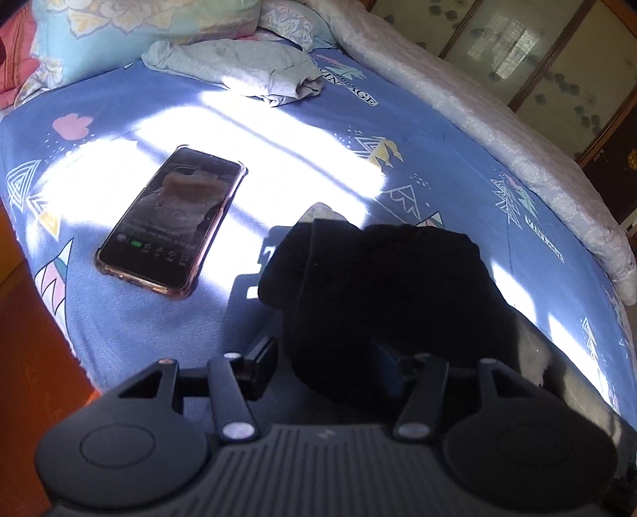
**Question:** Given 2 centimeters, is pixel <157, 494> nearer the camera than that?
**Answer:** no

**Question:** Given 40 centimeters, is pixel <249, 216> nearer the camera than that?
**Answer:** yes

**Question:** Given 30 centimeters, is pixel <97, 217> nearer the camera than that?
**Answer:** yes

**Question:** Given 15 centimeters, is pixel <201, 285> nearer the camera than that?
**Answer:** no

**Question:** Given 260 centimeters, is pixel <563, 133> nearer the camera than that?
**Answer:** yes

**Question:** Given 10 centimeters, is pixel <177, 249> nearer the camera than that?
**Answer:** no

